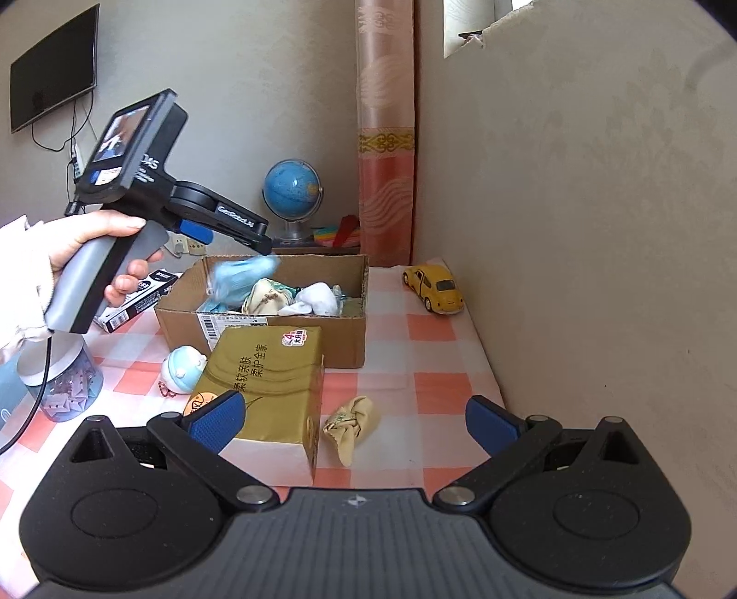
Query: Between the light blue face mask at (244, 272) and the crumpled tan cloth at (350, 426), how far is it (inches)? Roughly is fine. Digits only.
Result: 8
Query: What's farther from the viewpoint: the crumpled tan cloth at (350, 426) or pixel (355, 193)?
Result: pixel (355, 193)
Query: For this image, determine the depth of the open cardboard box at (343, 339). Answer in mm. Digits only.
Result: 324
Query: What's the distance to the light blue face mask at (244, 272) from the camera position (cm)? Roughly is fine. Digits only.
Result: 37
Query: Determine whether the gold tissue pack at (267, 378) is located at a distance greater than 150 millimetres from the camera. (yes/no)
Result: Yes.
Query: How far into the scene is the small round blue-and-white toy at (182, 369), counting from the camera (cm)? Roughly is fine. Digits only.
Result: 29
